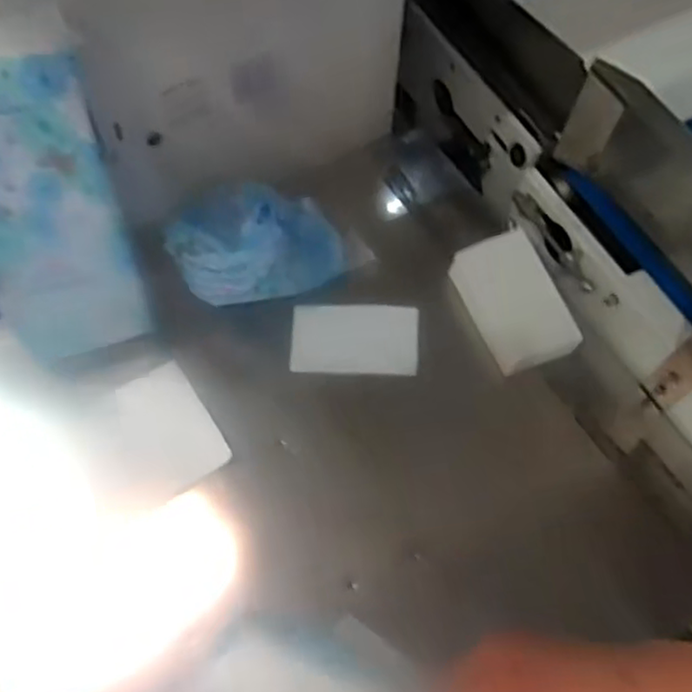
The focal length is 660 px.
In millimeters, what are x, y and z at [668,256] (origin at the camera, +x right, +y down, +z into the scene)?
(346, -92, 779)

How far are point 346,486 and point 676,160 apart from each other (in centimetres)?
48.4

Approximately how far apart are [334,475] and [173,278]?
1.027ft

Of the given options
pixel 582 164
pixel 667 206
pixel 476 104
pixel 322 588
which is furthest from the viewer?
pixel 476 104

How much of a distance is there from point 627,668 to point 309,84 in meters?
0.744

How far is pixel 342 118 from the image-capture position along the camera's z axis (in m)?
0.887

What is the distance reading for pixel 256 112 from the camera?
855mm

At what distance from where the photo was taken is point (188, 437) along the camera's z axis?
0.739 metres

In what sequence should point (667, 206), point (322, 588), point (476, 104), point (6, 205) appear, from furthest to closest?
point (476, 104), point (667, 206), point (322, 588), point (6, 205)

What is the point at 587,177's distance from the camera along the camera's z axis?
84.5 cm

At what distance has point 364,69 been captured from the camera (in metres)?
0.868

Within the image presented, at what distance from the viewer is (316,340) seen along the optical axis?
831mm

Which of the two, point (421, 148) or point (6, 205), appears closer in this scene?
point (6, 205)

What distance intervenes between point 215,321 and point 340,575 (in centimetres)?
34.3

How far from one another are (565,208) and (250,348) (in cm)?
40.7

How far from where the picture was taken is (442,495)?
84.8 centimetres

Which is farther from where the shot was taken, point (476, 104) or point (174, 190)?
point (476, 104)

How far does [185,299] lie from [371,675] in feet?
1.940

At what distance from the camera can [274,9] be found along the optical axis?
31.89 inches

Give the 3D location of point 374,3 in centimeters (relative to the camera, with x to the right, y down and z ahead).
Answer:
(2.7, -39.2, 83.2)

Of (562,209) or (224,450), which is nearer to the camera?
(224,450)

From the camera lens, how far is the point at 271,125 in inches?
34.15

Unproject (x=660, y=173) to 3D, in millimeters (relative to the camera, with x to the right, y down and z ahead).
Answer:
(328, -177, 767)
